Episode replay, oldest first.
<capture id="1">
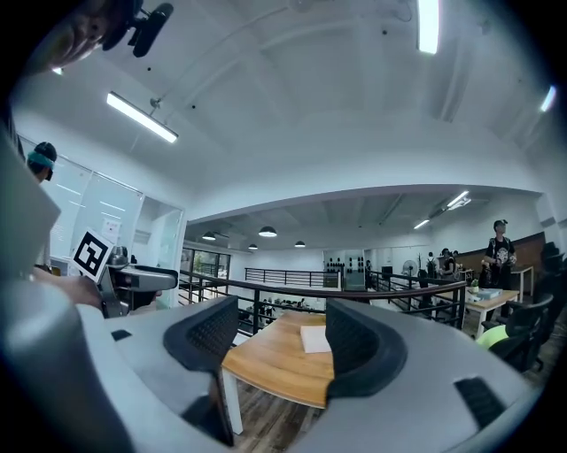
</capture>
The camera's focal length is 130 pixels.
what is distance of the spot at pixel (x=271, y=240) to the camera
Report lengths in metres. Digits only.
7.88

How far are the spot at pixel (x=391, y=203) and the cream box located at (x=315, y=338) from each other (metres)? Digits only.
5.36

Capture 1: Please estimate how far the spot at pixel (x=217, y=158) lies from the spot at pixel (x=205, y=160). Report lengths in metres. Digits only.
0.32

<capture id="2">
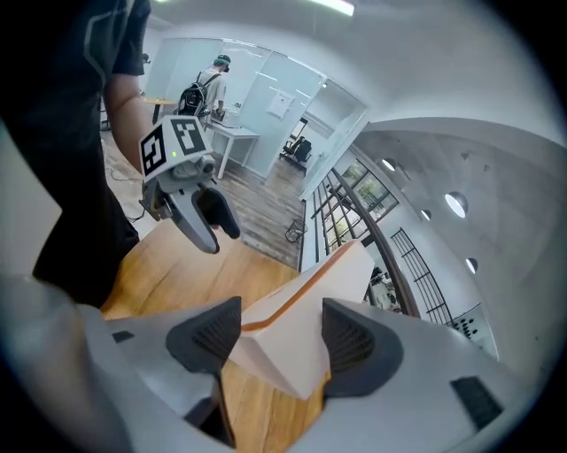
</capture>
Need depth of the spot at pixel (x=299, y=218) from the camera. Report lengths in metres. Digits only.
2.48

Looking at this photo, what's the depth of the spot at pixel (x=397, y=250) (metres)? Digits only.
5.63

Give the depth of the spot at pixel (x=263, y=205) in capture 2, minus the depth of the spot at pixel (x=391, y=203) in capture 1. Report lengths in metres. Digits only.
-1.91

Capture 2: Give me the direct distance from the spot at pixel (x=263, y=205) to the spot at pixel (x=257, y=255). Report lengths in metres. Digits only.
1.73

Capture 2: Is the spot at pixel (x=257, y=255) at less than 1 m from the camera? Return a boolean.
True

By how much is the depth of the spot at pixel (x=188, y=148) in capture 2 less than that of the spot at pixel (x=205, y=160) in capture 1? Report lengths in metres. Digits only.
2.56

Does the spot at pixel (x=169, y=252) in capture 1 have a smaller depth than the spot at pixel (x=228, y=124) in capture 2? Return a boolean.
False

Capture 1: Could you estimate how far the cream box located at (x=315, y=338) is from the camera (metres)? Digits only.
0.68

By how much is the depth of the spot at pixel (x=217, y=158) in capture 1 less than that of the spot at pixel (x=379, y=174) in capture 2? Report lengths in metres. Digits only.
1.78

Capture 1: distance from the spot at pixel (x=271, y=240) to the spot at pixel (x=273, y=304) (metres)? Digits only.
6.34

